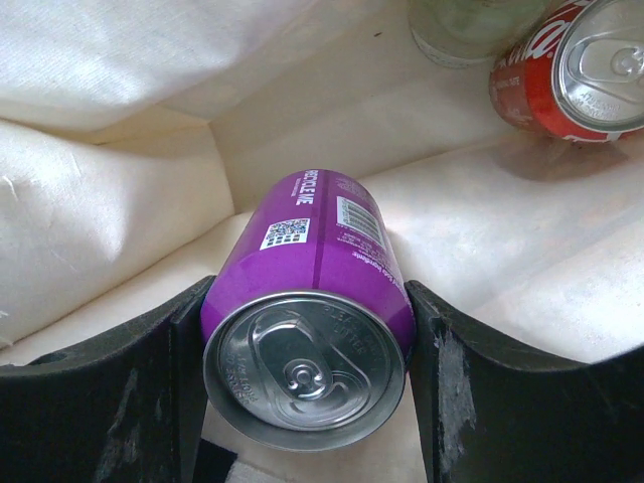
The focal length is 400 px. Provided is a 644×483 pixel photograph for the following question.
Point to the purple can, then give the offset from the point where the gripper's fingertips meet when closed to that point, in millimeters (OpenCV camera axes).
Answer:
[317, 272], offset (0, -8, -47)

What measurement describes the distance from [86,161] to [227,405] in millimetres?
141

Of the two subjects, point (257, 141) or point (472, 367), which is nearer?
point (472, 367)

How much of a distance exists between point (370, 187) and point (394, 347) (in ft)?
0.646

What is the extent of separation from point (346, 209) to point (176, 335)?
2.83 inches

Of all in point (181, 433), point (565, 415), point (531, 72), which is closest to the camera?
point (565, 415)

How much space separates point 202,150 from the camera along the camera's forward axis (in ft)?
0.935

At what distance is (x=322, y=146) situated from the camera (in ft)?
0.985

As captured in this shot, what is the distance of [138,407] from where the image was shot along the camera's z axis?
0.249 ft

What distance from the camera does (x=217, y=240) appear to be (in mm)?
284

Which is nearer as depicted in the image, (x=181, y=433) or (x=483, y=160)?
(x=181, y=433)

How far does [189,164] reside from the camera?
0.264 m

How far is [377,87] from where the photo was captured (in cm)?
27.9

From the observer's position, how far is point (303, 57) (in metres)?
0.280

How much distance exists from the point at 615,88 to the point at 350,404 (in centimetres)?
16.0

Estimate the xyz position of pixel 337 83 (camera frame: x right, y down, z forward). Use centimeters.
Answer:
(0.6, -11.2, 28.4)

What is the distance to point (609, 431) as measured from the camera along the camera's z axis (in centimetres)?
4.6

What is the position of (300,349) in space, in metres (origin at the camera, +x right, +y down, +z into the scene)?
(-0.008, 0.029, 0.102)
